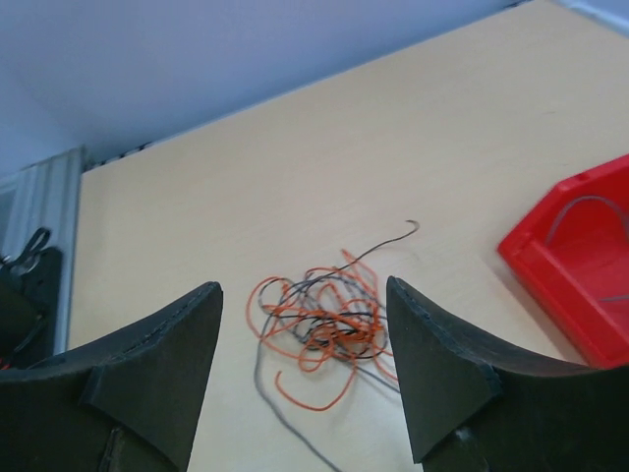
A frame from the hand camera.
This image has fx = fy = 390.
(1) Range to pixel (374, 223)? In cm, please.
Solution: 37.5 cm, roughly.
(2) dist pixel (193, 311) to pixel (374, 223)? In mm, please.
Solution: Around 279 mm.
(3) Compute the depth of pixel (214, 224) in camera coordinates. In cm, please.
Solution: It's 41.8 cm away.
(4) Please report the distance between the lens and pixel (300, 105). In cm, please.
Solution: Somewhere near 51.6 cm.
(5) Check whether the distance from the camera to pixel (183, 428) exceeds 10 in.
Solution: no
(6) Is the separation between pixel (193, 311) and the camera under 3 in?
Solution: no
